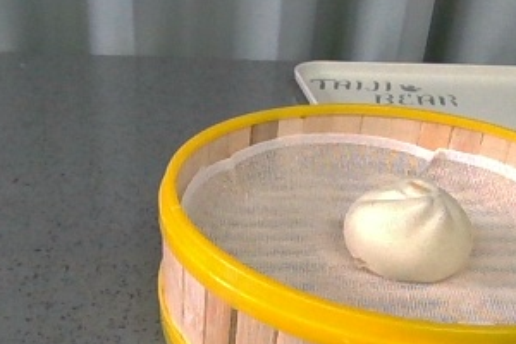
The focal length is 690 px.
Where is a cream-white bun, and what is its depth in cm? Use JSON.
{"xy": [408, 231], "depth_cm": 29.3}
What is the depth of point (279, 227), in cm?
34.2
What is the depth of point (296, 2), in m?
0.691
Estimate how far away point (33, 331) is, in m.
0.309
